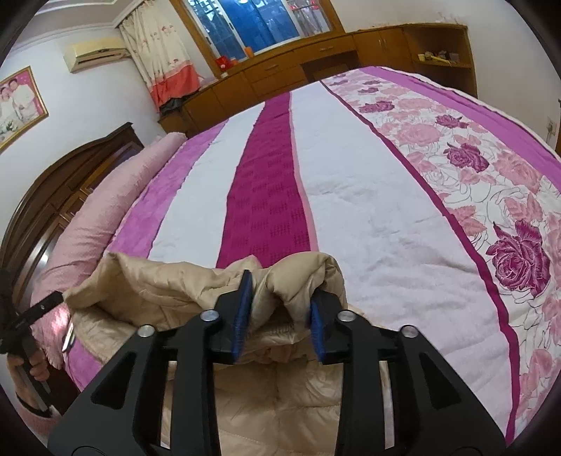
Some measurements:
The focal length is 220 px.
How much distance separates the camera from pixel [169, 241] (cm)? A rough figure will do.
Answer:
Maybe 52 cm.
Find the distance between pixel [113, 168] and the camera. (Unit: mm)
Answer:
I'd say 1291 mm.
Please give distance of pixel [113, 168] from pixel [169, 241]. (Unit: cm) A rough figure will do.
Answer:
About 137 cm apart.
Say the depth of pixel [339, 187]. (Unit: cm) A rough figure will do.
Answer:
Its depth is about 37 cm.
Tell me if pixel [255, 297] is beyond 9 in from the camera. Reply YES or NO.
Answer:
NO
